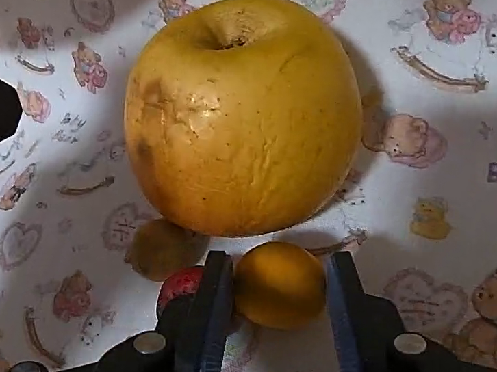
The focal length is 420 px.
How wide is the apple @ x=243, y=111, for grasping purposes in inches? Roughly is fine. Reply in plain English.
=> I'd estimate 3 inches.
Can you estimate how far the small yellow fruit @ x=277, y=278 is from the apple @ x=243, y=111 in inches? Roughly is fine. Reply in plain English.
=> Estimated: 2 inches.
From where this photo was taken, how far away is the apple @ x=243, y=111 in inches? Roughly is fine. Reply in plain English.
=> Approximately 5 inches.
